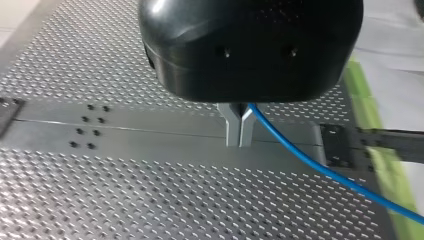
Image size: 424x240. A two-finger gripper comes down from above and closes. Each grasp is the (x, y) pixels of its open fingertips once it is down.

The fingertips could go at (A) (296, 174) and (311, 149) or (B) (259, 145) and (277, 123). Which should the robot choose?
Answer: A

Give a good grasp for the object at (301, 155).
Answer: [[289, 162], [301, 143]]

